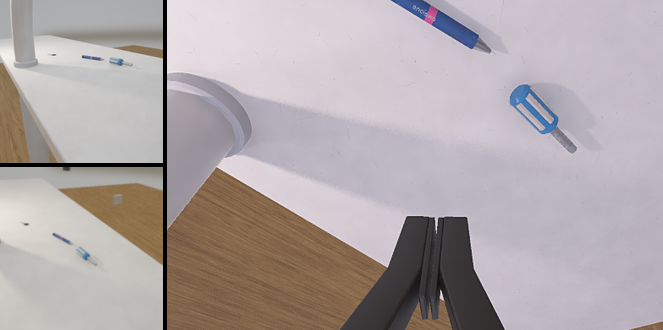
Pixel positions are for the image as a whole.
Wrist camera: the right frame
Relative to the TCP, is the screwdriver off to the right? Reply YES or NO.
YES
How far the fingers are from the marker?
about 22.6 centimeters
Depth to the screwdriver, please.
about 31.6 centimeters
